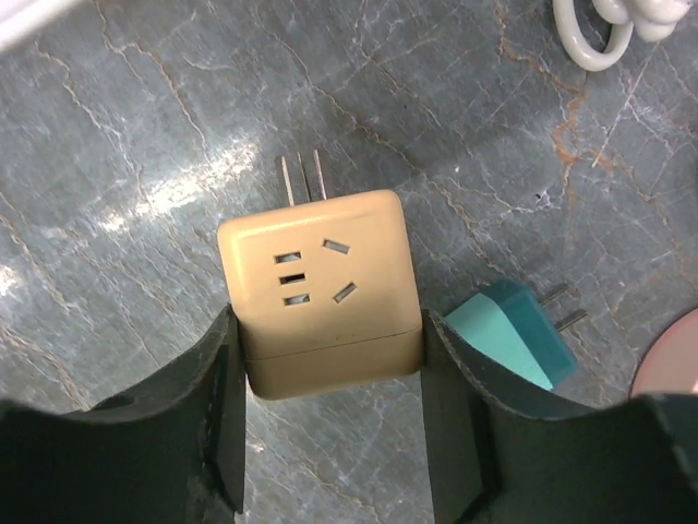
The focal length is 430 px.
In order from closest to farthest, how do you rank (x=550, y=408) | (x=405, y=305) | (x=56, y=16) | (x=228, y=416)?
1. (x=550, y=408)
2. (x=228, y=416)
3. (x=405, y=305)
4. (x=56, y=16)

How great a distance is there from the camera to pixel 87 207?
0.180m

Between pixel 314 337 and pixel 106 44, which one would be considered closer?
pixel 314 337

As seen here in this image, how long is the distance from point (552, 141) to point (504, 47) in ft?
0.142

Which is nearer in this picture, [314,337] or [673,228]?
[314,337]

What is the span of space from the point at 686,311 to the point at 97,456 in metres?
0.221

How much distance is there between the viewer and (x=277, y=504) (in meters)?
0.192

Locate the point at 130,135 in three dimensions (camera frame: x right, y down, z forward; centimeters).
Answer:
(-9.1, -5.3, 17.7)

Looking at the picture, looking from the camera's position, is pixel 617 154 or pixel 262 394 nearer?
pixel 262 394

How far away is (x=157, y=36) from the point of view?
0.173 meters

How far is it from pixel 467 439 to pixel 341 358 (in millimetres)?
52

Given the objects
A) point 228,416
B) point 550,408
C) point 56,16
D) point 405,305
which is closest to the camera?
point 550,408

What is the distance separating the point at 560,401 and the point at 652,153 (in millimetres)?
154

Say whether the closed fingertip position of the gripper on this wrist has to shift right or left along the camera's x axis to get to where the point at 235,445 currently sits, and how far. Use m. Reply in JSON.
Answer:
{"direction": "left", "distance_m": 0.026}

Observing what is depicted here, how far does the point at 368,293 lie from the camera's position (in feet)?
0.412

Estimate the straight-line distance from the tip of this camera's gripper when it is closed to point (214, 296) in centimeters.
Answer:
6.5

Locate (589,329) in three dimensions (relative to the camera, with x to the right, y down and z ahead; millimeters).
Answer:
(105, 29, 184)

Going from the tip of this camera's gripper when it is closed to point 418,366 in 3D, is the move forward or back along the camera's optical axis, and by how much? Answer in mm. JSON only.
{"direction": "back", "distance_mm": 20}

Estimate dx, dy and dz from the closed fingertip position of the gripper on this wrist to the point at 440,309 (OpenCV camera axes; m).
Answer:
(0.042, -0.001, 0.035)

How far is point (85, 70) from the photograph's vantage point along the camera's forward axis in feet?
0.573

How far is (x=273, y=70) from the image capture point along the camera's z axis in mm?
174

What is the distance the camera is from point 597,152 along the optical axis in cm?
17.7

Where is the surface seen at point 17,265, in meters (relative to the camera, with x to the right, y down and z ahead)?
(-0.142, 0.001, 0.182)

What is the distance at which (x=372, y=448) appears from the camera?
190 mm

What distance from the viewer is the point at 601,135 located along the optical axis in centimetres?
17.6

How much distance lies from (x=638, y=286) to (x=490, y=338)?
0.079 metres

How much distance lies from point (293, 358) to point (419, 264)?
0.077 metres
